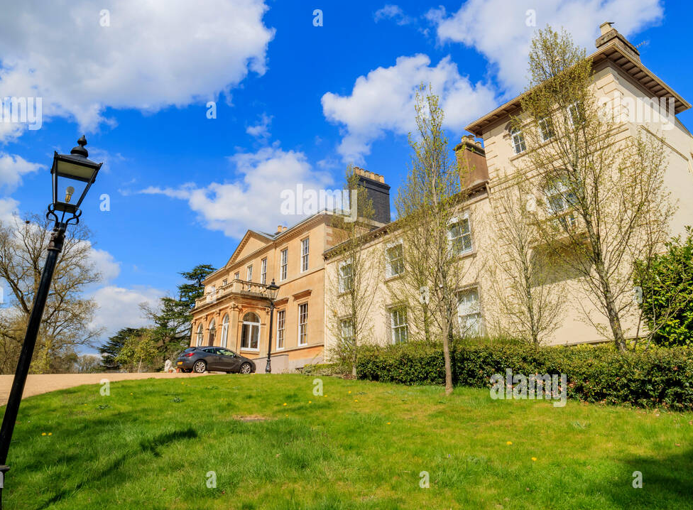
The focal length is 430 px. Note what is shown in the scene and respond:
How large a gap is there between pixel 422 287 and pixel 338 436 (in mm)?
9483

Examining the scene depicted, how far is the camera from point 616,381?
10.2 meters

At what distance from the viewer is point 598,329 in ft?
47.4

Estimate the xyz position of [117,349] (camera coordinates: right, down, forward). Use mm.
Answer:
(-28625, 11713, 52197)

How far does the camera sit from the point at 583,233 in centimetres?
1348

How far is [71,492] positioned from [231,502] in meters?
2.27

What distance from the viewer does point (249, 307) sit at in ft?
104

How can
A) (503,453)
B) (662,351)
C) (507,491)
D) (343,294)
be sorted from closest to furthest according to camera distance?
(507,491) → (503,453) → (662,351) → (343,294)

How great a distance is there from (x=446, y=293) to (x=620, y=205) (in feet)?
18.8

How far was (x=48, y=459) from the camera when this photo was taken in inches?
266

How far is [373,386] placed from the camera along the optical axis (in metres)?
15.7

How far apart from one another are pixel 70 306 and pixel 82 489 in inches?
1372

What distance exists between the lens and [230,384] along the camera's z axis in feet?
52.8

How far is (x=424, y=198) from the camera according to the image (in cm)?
1503

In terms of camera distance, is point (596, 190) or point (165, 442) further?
point (596, 190)

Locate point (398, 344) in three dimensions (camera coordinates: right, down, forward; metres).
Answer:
(2.17, 3.78, 18.68)

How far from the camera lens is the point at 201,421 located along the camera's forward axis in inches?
363

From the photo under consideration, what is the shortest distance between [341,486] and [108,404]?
27.1 feet

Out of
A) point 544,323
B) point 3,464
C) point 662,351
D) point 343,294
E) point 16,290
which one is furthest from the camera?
point 16,290

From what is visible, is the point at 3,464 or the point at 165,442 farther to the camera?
the point at 165,442

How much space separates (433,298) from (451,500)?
36.9 feet

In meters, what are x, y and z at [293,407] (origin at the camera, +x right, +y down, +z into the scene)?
(-1.43, 4.01, 11.44)

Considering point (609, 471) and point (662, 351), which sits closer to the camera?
point (609, 471)
